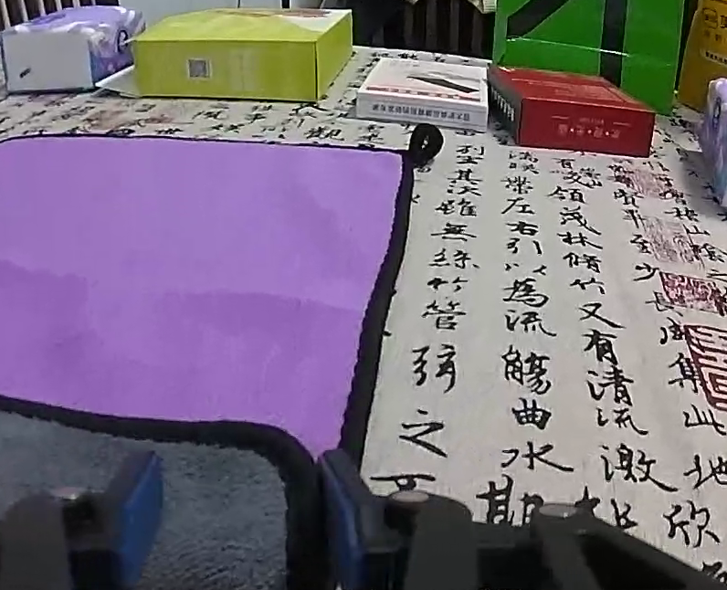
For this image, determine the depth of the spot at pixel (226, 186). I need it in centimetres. 36.0 cm
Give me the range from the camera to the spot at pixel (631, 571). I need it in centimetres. 7.8 cm
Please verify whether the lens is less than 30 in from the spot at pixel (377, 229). yep
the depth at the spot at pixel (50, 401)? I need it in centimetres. 20.1 cm
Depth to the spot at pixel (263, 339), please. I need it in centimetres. 24.0 cm
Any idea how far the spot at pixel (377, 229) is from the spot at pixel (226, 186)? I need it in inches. 3.7 in
